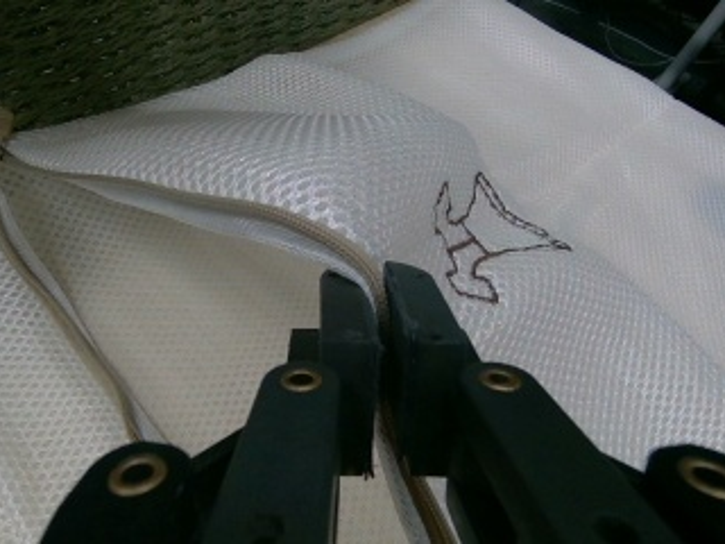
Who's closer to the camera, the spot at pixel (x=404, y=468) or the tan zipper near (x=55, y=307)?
spot at pixel (x=404, y=468)
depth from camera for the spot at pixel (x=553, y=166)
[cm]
31.2
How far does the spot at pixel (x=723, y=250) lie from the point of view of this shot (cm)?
29.7
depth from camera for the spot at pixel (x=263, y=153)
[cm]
13.8
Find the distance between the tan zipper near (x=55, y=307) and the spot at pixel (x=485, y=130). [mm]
264
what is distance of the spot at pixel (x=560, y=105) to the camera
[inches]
13.5
